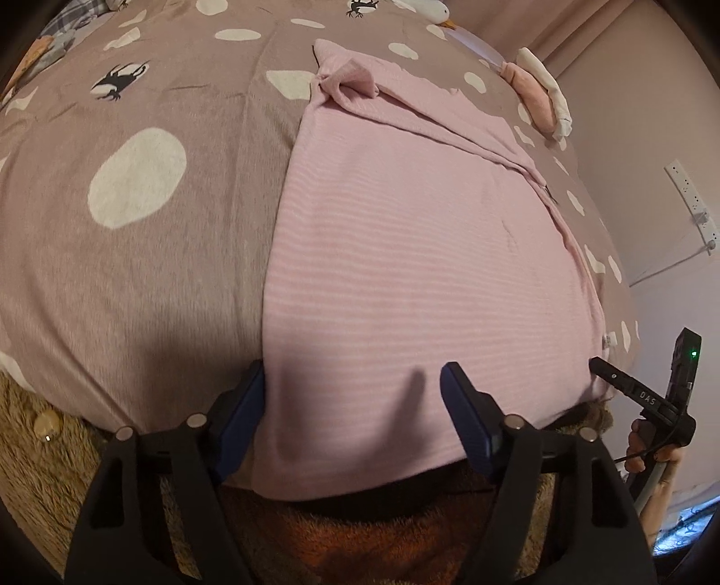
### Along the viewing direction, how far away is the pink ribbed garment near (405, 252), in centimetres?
15.7 cm

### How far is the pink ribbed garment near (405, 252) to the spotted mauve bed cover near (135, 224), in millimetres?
148 mm

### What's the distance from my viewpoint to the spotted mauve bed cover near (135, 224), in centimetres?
9.8 cm

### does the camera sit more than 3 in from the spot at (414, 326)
Yep

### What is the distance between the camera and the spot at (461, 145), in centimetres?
26.3 cm

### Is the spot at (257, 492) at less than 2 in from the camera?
Nope

